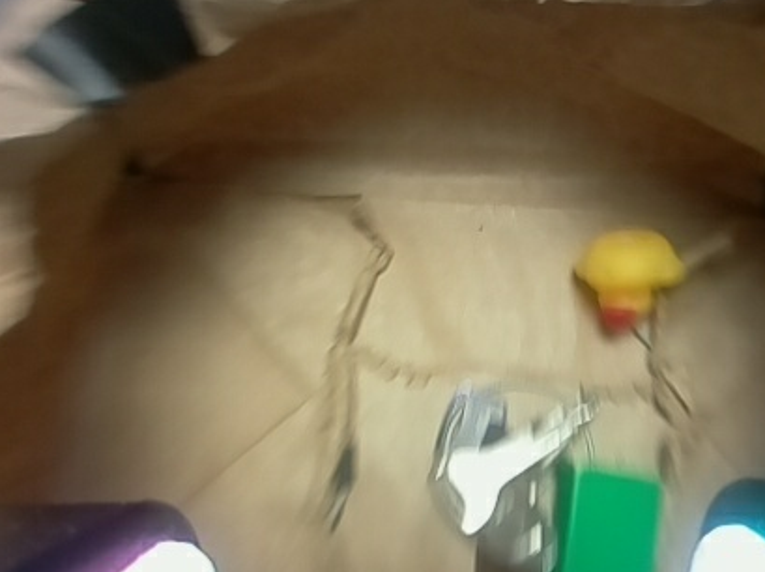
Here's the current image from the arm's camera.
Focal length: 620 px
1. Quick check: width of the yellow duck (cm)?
About 3.0 cm
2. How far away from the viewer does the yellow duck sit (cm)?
About 20.0 cm
